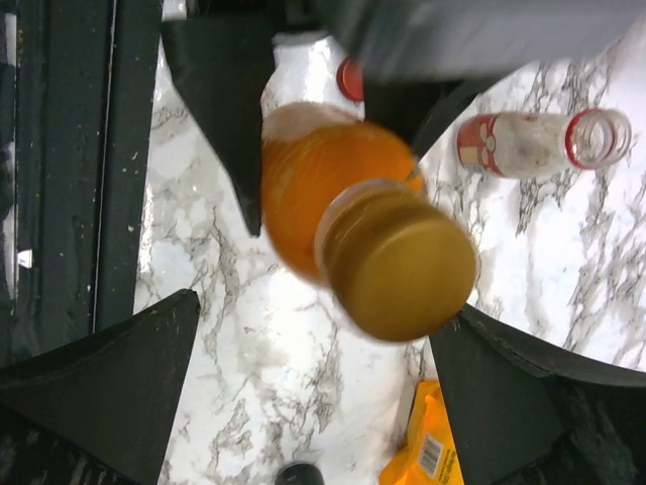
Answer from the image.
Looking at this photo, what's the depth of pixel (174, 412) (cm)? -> 12.7 centimeters
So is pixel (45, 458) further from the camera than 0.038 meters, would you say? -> yes
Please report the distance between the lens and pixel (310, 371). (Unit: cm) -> 42.1 centimeters
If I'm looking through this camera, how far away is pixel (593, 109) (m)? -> 0.258 meters
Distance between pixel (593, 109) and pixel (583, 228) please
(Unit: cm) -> 22.8 centimeters
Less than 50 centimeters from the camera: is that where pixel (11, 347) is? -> yes
